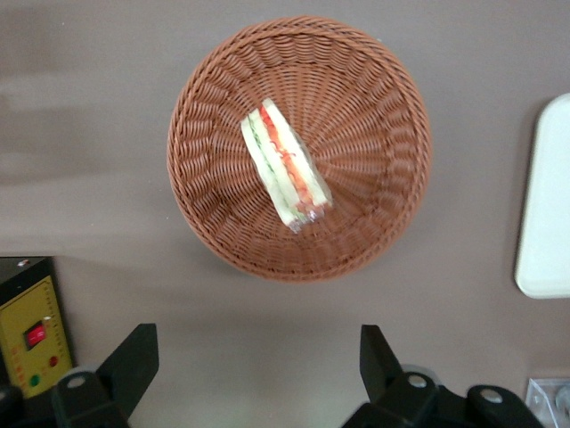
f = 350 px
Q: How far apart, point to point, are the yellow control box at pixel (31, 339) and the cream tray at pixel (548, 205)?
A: About 689mm, straight-line.
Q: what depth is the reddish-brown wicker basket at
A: The depth is 409mm.
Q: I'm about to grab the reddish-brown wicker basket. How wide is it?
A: Just about 289mm.
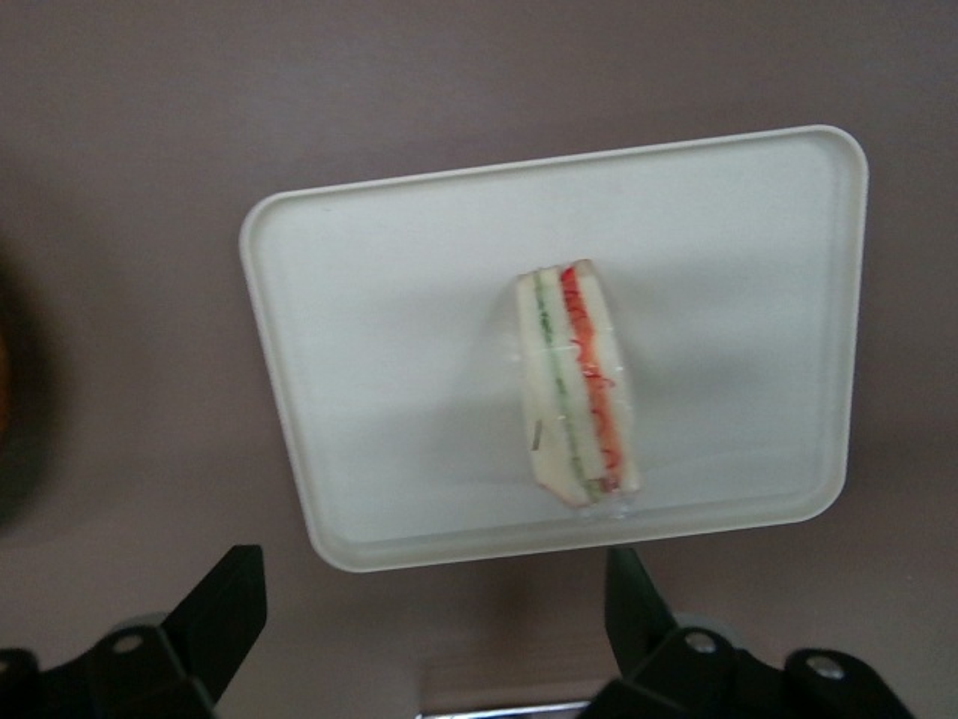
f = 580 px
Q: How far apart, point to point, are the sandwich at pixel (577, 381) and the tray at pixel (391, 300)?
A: About 130mm, straight-line.
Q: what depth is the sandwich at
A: The depth is 330mm.
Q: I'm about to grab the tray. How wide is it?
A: Just about 270mm.
